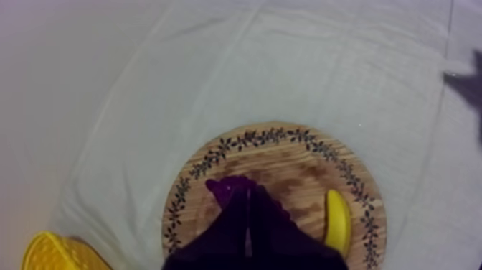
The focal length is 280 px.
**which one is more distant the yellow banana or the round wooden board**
round wooden board

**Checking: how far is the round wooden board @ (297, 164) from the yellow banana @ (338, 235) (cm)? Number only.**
11.5

